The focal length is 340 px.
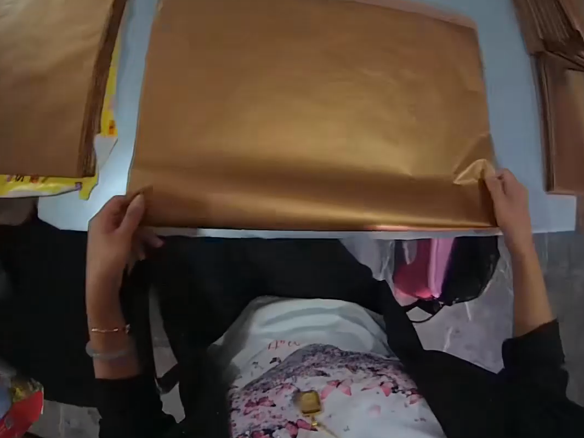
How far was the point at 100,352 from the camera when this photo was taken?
1.078 ft

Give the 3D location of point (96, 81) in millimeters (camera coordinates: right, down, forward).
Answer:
(-266, -182, 372)

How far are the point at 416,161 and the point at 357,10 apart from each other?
23.6cm

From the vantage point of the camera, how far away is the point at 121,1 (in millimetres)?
375

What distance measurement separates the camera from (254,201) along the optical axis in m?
0.392

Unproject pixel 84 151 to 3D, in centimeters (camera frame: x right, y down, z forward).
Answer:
(-27.2, -8.4, 37.5)

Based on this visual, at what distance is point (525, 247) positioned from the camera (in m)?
0.379

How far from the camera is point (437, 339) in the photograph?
1008mm

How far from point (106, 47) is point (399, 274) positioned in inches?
36.82

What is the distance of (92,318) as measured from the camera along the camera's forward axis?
1.063 ft

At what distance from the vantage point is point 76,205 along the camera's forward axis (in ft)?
1.212

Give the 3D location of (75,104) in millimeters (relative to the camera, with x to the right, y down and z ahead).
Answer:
(-294, -150, 368)

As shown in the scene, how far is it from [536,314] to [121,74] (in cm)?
66.0

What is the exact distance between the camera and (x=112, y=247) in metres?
0.341

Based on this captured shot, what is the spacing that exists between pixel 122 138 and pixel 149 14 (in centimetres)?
18.9

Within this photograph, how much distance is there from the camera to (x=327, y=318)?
43.9 centimetres
